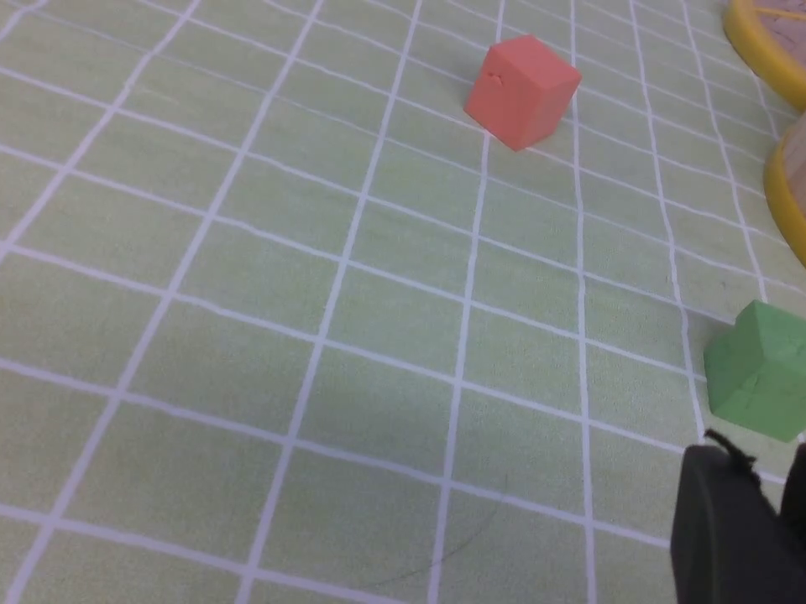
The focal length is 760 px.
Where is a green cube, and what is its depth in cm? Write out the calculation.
Location: (774, 374)
Opposite edges: (751, 429), (797, 316)
Span in pixels = sqrt((797 - 751)^2 + (429 - 316)^2) = 122 px
Real span ≈ 4.7 cm
Depth = focal length * real span / span in pixels = 760 * 4.7 / 122 = 29.3 cm
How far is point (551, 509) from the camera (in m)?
0.24
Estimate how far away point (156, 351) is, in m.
0.22
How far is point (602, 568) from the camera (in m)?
0.23
